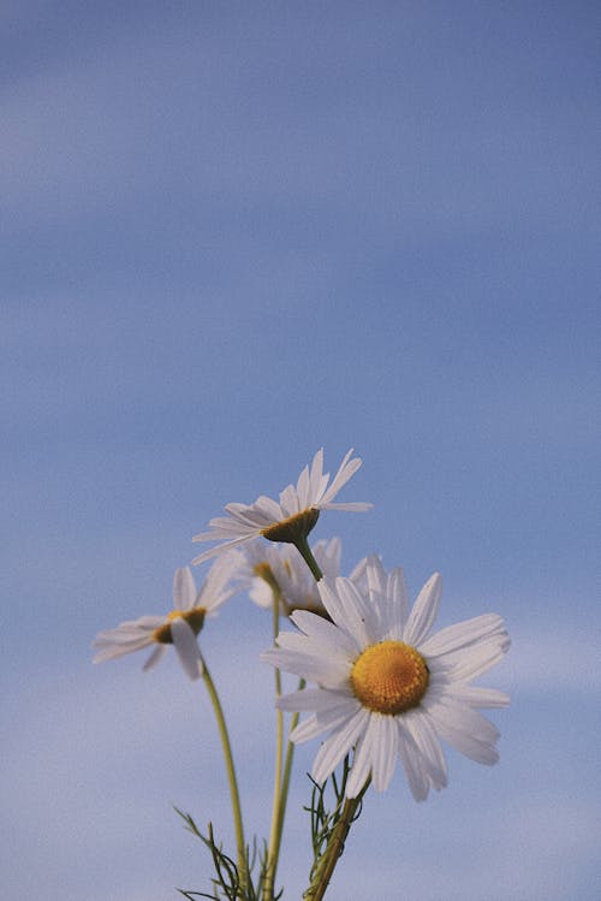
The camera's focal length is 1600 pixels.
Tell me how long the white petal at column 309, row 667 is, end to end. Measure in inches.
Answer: I'd put the white petal at column 309, row 667 at 0.6in.
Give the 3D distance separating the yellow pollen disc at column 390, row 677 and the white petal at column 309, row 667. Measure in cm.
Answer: Somewhere around 1.5cm.
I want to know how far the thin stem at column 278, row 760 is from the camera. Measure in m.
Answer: It's 0.321m away.
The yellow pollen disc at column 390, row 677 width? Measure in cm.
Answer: Best guess: 1.4cm.
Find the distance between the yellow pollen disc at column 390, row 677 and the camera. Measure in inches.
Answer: It's about 11.1in away.
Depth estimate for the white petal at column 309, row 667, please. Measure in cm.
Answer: Maybe 27.9cm.
